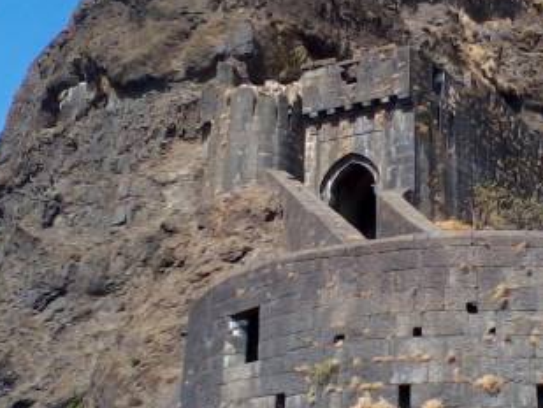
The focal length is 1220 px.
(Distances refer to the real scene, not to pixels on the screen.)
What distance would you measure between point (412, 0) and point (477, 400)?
24.1 meters

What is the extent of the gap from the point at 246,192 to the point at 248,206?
493 mm

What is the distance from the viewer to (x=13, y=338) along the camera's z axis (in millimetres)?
26558

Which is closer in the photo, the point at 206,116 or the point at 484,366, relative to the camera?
the point at 484,366

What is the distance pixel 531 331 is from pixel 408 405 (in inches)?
65.2

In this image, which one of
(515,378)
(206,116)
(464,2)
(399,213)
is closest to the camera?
(515,378)

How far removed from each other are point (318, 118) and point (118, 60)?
606 cm

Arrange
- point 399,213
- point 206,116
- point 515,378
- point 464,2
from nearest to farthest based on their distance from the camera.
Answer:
point 515,378, point 399,213, point 206,116, point 464,2

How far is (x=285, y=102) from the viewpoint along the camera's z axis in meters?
24.6

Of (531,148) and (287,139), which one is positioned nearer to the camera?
(287,139)

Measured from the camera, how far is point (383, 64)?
24.3 metres

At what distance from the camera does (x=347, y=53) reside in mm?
29208

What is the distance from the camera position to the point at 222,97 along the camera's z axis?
25154 mm

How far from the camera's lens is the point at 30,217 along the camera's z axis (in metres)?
28.8

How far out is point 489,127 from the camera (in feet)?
88.1

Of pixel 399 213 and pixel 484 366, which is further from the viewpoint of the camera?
pixel 399 213

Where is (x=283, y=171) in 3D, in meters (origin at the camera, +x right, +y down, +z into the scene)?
(0.24, -0.63, 23.59)

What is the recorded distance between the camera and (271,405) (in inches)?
589

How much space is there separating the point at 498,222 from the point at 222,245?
5615 millimetres

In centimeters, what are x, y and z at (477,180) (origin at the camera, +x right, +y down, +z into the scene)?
(431, -50, 2540)

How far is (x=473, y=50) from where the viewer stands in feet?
118

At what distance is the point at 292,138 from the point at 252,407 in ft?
32.5

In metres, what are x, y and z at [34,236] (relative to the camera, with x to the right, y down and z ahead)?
(-5.34, 0.74, 28.06)
